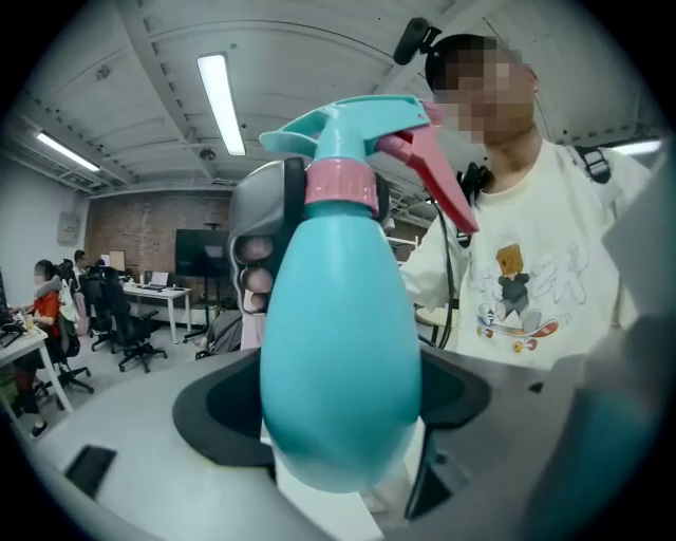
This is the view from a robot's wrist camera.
### For this image, determine the depth of the surface at <194, 273>.
(A) 3.76 m
(B) 2.07 m
(C) 6.83 m
(D) 1.14 m
(B) 2.07 m

### Give the depth of the surface at <189, 280> relative to the camera.
(A) 2.28 m
(B) 4.71 m
(A) 2.28 m

### Find the depth of the surface at <230, 141>.
(A) 2.20 m
(B) 1.25 m
(B) 1.25 m

### How far is the surface at <189, 280> away from the surface at <227, 265>?
(A) 0.96 m
(B) 2.22 m
(C) 1.46 m
(D) 3.38 m
(A) 0.96 m

### What's the camera depth reading for the surface at <213, 183>?
(A) 0.67 m
(B) 1.24 m
(C) 0.36 m
(D) 2.30 m
(D) 2.30 m

### How far off is the surface at <212, 166> from whoever took this picture?
(A) 4.38 m
(B) 2.06 m
(B) 2.06 m

